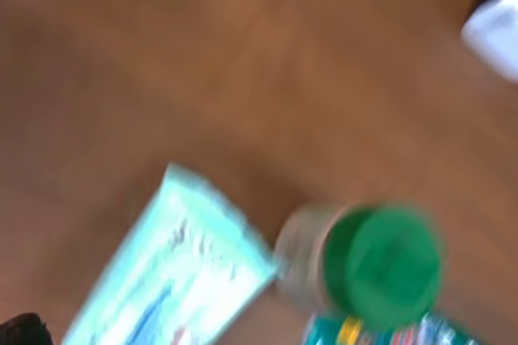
- Which way along the image's horizontal axis does the green-lidded jar at (x=360, y=252) need to go to meet the mint wipes packet at (x=191, y=268)? Reply with left or right.
= left
- Determine whether a 7 inches forward translation of the gripper leaves the fingertips short of the point level with the green-lidded jar at (x=360, y=252).
= No
